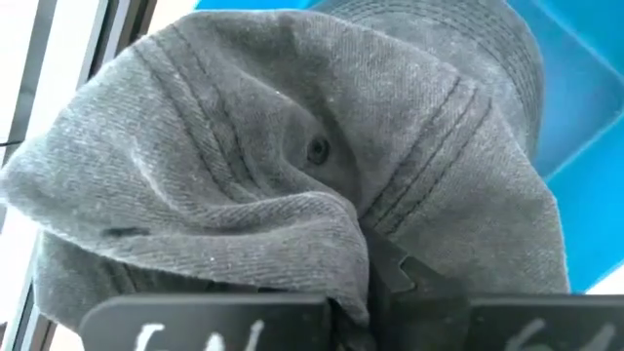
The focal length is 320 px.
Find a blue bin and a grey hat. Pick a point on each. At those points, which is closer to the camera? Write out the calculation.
Blue bin: pixel (585, 195), depth ≈ 16.6 cm
Grey hat: pixel (292, 146), depth ≈ 8.9 cm
Comparison: 8.9 < 16.6
Answer: grey hat
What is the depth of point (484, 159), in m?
0.094
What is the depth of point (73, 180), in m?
0.072
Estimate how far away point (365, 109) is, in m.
0.092
